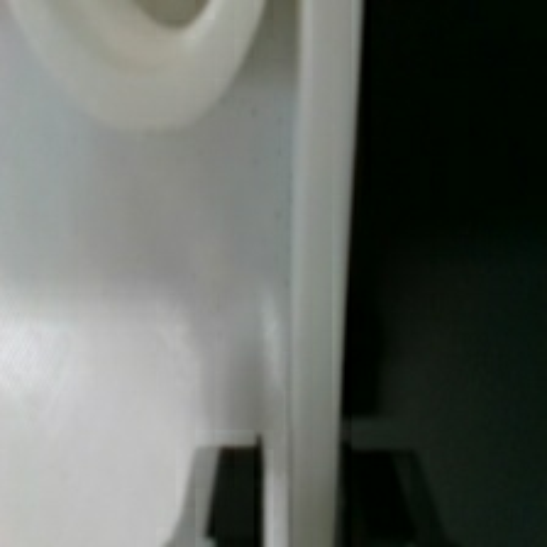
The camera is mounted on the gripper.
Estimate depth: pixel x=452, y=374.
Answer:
The depth is 11 cm.
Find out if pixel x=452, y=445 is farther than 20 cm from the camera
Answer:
no
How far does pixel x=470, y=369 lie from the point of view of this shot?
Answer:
Roughly 11 cm from the viewpoint.
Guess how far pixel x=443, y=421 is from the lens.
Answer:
Estimated at 11 cm.
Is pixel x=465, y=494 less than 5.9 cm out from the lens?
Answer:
no
